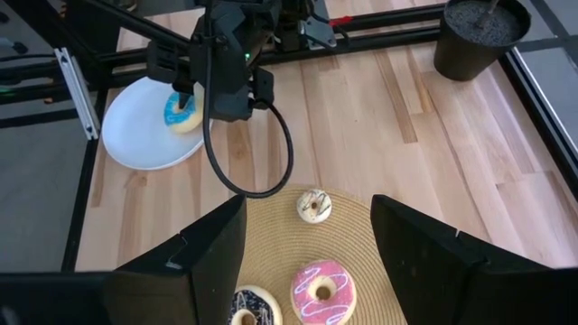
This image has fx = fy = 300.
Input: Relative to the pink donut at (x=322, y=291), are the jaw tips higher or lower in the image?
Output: higher
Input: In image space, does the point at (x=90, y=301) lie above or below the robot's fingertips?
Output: below
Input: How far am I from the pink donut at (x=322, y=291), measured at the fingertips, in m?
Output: 0.300
